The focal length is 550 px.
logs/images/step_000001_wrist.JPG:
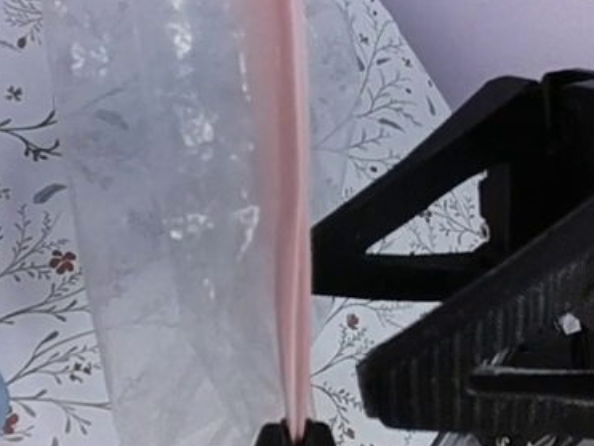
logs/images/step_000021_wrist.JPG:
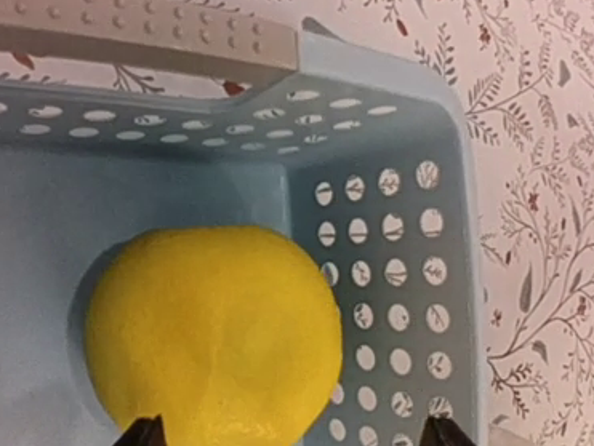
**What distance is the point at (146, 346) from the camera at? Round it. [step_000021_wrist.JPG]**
about 0.13 meters

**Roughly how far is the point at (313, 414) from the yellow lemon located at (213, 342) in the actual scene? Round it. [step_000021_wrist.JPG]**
about 0.04 meters

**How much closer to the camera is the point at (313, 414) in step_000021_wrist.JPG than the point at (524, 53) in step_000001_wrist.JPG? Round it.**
0.41 meters

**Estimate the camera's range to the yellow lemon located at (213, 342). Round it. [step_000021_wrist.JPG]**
about 0.13 meters

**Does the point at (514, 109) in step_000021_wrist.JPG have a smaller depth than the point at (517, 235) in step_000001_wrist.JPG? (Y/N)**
N

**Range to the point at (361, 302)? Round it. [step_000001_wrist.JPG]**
about 0.39 meters

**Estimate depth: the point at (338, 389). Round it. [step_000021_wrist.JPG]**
about 0.20 meters

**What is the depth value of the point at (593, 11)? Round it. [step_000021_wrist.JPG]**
about 0.46 meters

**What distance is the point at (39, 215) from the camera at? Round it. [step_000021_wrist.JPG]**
about 0.16 meters

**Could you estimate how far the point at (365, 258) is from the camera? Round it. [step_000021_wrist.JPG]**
about 0.18 meters

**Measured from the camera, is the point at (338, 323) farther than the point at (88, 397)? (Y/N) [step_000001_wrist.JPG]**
Y

